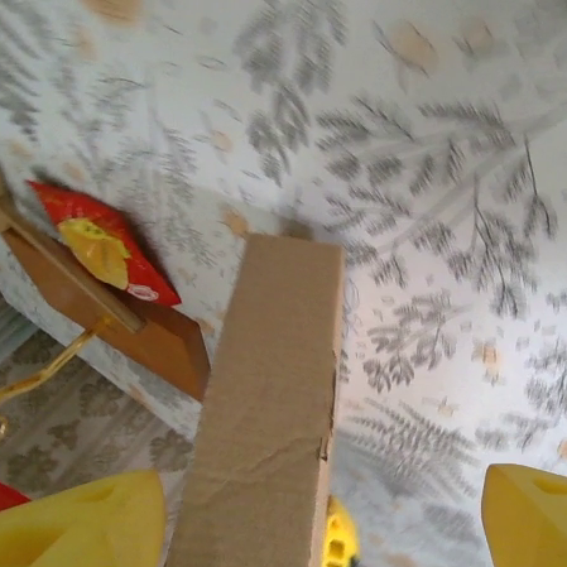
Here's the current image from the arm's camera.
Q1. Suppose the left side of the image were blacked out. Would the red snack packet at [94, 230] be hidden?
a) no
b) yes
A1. b

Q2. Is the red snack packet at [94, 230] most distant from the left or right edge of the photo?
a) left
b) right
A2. b

